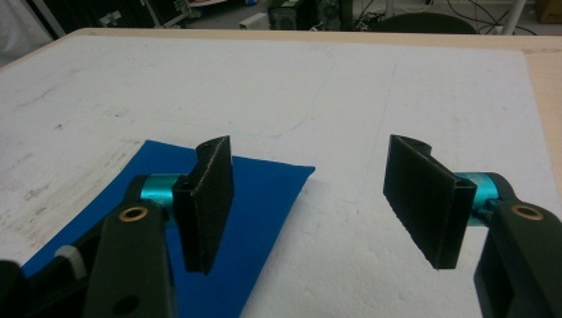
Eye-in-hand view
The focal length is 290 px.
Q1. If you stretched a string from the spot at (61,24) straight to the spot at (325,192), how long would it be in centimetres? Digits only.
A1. 194.2

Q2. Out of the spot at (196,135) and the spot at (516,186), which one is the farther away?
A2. spot at (196,135)

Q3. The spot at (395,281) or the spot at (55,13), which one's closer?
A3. spot at (395,281)

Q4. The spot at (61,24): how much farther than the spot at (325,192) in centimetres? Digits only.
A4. 131.9

